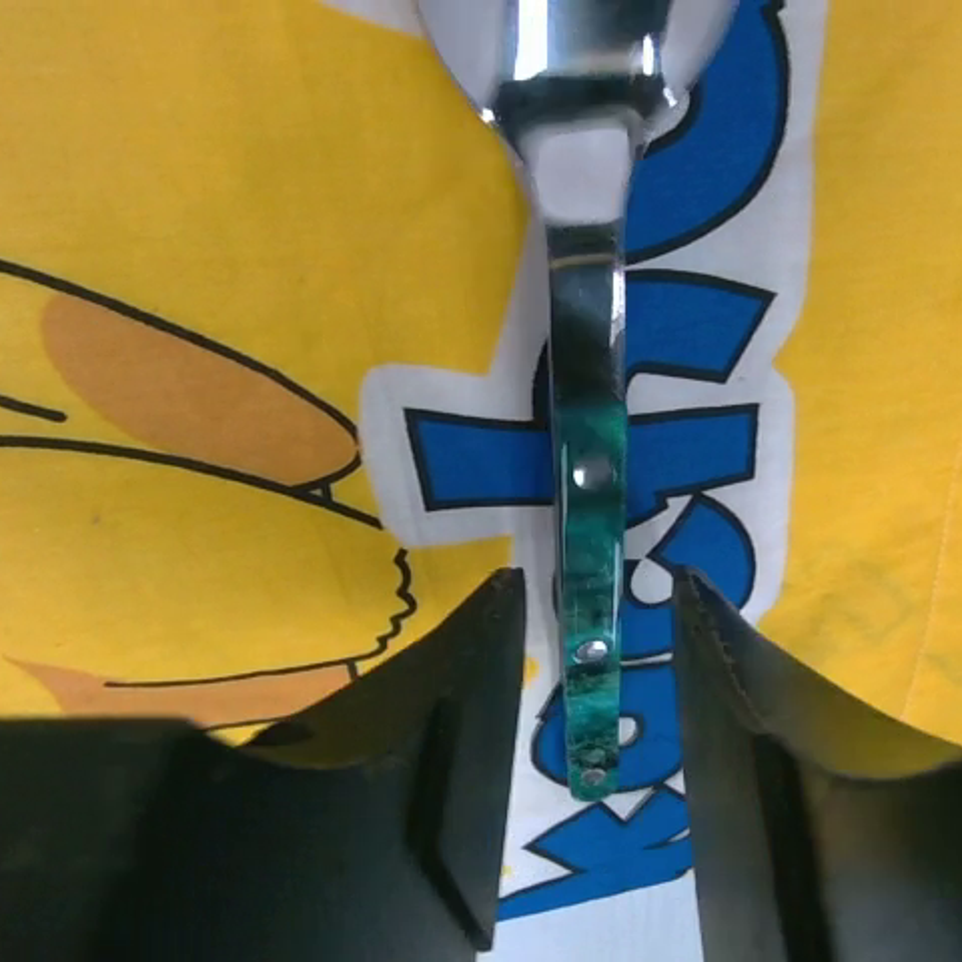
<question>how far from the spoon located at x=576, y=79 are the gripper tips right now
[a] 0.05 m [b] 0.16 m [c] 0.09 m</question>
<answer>c</answer>
